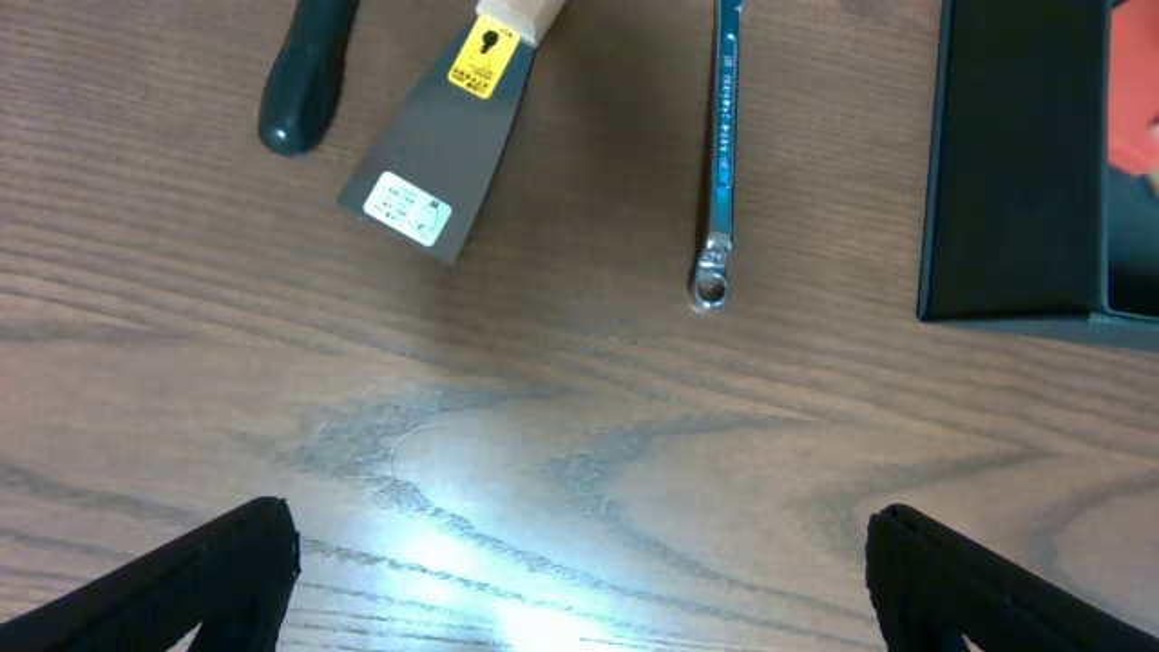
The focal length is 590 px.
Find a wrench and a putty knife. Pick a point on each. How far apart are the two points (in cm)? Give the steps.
Wrench: pixel (710, 274), depth ≈ 23.8 cm
Putty knife: pixel (421, 182), depth ≈ 22.8 cm
Offset in the image plane ≈ 12.0 cm
Depth offset = 23.8 - 22.8 = 1.0 cm
Total distance = sqrt(offset in the image plane^2 + depth offset^2) = sqrt(12.0^2 + 1.0^2) = 12.0 cm
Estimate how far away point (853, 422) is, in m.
0.251
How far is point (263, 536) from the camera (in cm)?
8.7
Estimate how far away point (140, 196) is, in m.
0.222
